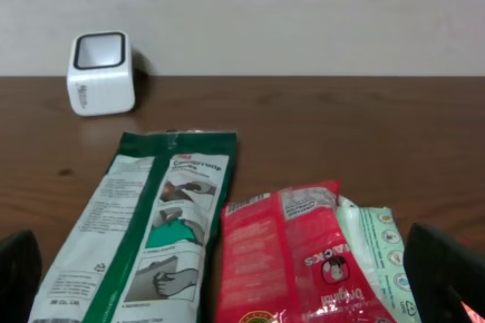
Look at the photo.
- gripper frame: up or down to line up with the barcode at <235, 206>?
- down
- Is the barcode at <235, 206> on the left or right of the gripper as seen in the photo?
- right
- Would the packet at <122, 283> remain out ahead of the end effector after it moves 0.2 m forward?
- no
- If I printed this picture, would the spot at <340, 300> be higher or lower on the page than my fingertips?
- lower
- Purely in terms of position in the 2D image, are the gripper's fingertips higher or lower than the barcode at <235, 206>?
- lower
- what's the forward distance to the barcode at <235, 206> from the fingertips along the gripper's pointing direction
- 7.2 in
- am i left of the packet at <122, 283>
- no
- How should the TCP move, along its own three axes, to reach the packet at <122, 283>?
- 2.7 in left, 5.5 in down and 4.6 in forward
